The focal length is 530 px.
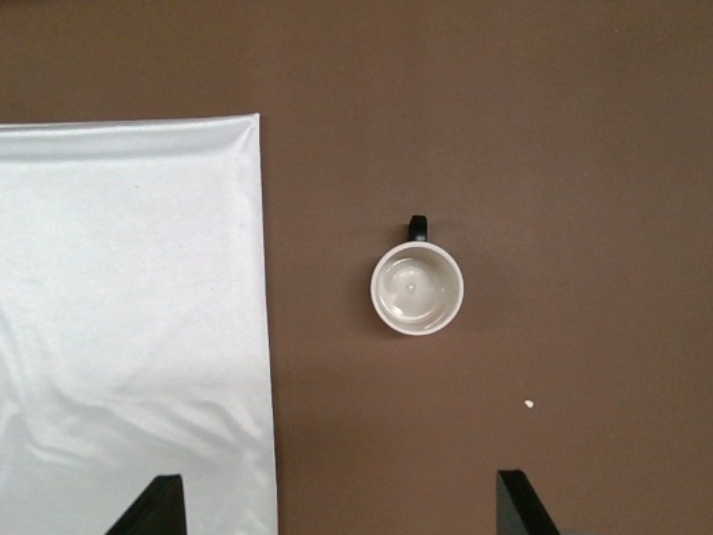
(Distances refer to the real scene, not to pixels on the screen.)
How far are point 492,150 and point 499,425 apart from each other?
325 millimetres

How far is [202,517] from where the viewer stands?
61.4 cm

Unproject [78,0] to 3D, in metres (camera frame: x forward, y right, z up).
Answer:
(0.641, -0.324, 0.312)

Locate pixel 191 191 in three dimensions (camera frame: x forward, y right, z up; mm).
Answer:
(628, -192, 88)

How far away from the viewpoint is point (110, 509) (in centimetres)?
61.7

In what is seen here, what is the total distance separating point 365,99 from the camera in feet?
2.064

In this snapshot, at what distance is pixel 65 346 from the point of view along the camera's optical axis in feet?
2.055

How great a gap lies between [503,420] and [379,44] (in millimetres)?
466

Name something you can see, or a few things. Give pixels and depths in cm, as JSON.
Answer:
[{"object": "white mug", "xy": [417, 290], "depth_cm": 61.7}]

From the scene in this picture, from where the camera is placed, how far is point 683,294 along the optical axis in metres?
0.611

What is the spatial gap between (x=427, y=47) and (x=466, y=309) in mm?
312

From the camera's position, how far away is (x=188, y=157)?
0.629 metres

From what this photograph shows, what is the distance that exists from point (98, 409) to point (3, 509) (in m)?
0.161

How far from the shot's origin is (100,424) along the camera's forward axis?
622 millimetres

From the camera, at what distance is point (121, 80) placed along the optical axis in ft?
2.088
